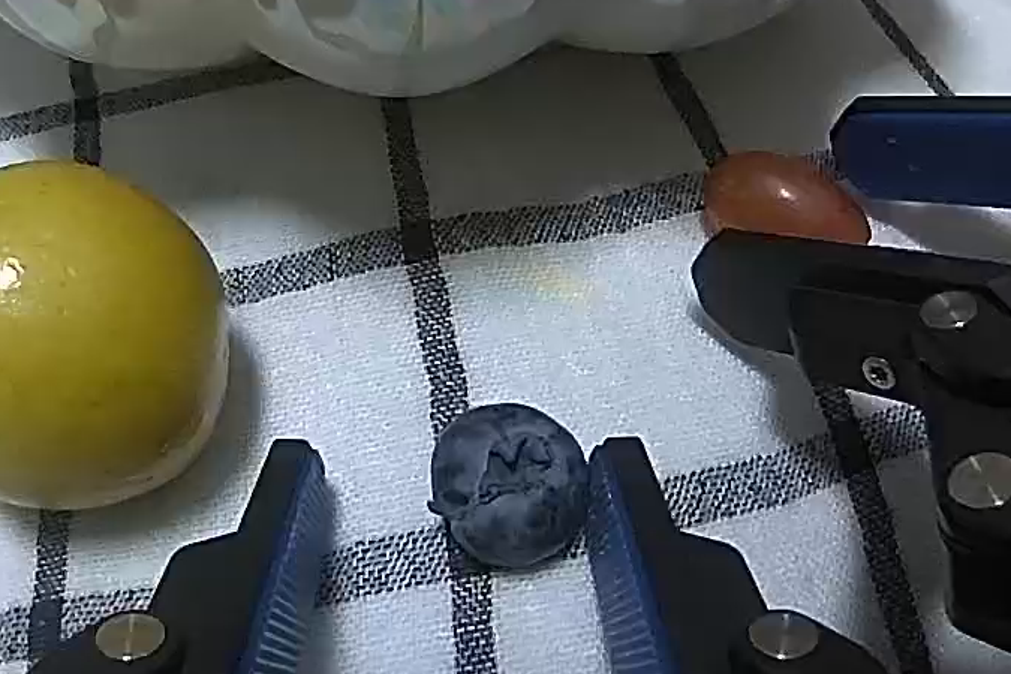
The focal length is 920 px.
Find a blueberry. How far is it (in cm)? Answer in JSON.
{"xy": [509, 480], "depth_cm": 11.5}
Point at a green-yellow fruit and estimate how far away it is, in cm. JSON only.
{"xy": [60, 351], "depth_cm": 10.0}
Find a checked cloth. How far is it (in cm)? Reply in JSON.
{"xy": [460, 262], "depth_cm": 15.4}
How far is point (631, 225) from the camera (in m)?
0.158
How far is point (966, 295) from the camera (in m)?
0.094
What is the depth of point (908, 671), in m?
0.105
